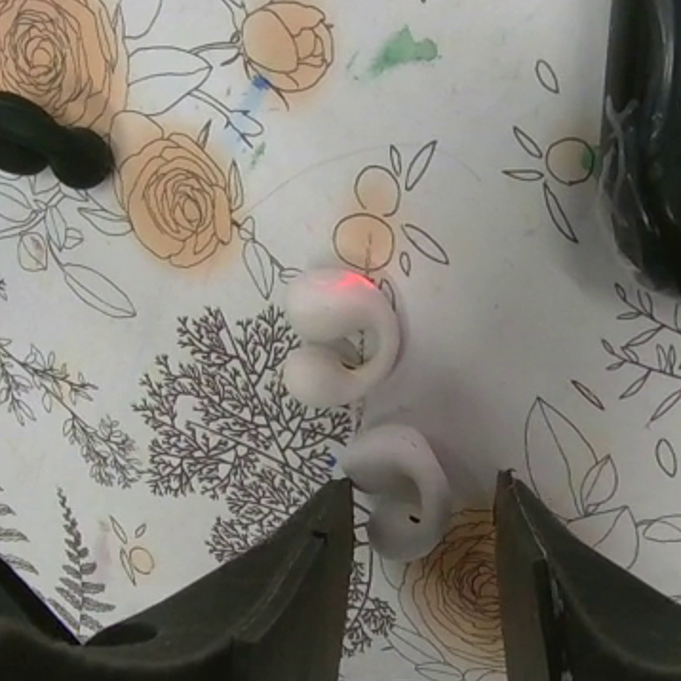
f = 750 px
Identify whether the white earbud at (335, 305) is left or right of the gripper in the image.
Left, no doubt.
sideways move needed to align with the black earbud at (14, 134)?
About 8 centimeters left, I think.
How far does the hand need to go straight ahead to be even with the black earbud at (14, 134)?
Still 5 centimeters.
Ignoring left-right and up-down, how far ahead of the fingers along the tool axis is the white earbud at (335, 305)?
It's 2 centimeters.
